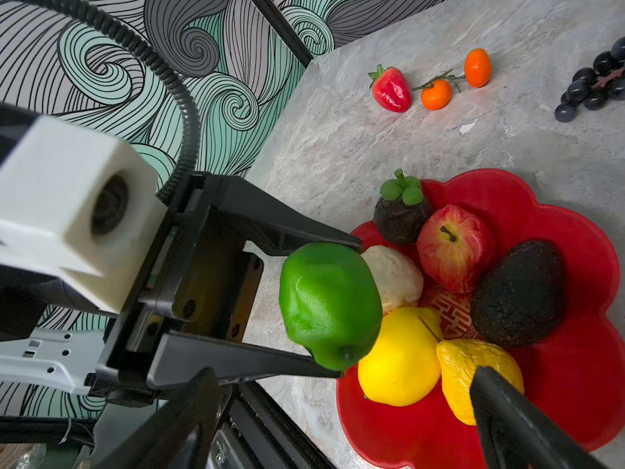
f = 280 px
Operator: Next: overall length of the black avocado seen at (518, 304). No need to be exact. Reply in plain English.
Robot: About 3 inches.
Operator: How far off is the black avocado seen at (518, 304) from whoever took this picture? No need to be exact. Reply in plain English.
Robot: The camera is 8 inches from the black avocado seen at (518, 304).
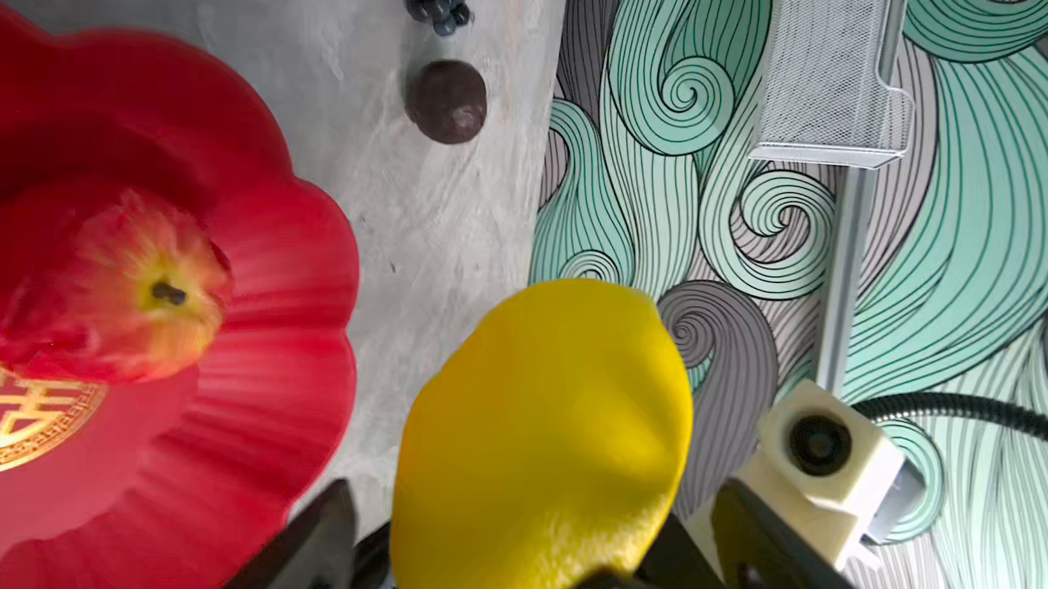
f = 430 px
Operator: How far off is the dark fruit seen at (448, 94) from whoever took this picture? No need to be exact. Reply in plain English.
Robot: The camera is 13 inches from the dark fruit seen at (448, 94).
